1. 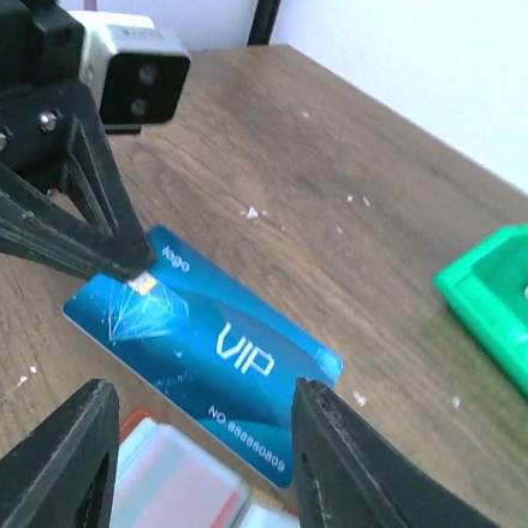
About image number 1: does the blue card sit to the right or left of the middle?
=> Left
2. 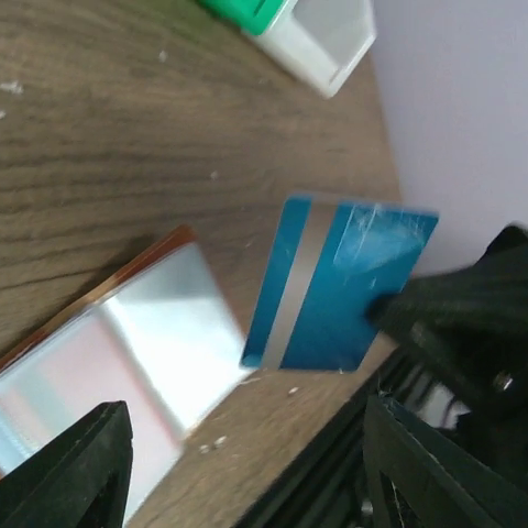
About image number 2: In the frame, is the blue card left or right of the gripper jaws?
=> Right
